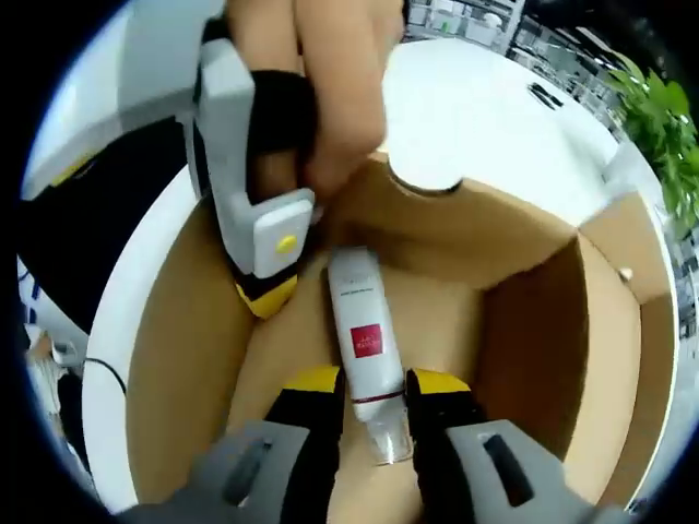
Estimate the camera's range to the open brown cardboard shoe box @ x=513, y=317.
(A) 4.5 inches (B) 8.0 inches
(A) 4.5 inches
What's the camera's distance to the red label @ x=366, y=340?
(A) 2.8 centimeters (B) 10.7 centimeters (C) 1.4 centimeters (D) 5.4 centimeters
(B) 10.7 centimeters
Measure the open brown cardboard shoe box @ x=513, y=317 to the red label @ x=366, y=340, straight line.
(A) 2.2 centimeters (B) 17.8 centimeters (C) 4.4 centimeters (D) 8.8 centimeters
(D) 8.8 centimeters
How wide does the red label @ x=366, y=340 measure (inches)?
0.6 inches
